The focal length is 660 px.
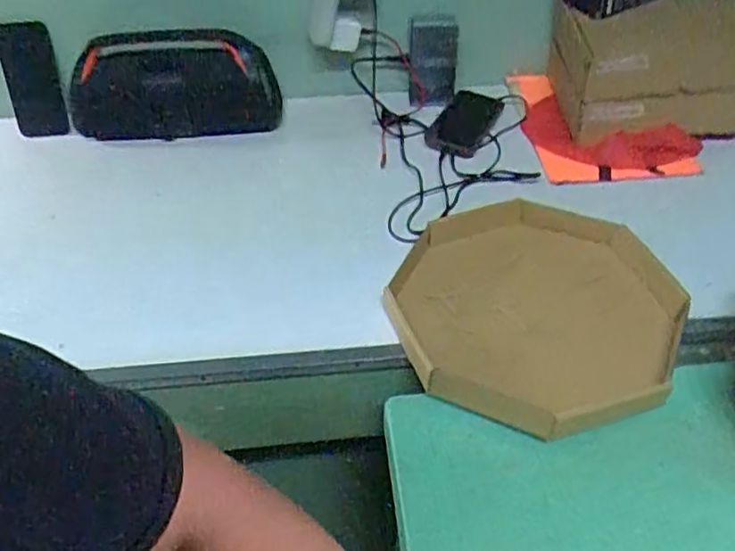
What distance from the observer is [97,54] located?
109.6 centimetres

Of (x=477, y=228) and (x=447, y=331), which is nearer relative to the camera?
(x=447, y=331)

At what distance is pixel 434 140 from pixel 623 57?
0.267 m

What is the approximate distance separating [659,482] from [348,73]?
2.512 ft

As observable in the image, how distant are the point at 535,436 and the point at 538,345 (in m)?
0.103

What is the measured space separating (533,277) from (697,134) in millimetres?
387

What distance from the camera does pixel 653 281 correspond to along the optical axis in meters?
0.719

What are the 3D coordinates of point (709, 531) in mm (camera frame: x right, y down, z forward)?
(298, 223, 577)

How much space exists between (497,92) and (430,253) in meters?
0.414

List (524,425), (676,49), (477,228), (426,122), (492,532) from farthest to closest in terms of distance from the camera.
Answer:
(426,122) → (676,49) → (477,228) → (524,425) → (492,532)

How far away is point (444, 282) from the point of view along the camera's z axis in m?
0.746

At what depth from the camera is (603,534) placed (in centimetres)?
58.7

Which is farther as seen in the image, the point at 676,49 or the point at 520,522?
the point at 676,49

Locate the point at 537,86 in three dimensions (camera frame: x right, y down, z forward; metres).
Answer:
(0.279, -0.311, 1.088)

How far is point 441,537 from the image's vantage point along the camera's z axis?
1.918 feet

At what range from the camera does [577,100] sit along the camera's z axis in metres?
0.903

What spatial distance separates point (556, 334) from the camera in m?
0.712

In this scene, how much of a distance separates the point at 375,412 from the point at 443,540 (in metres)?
0.230

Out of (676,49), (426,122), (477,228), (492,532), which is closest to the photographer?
(492,532)

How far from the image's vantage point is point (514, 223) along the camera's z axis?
2.607ft

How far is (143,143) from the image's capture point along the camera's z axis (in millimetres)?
1042

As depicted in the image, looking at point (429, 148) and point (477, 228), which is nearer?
point (477, 228)

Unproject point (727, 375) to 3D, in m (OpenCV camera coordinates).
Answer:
(0.365, 0.102, 0.673)
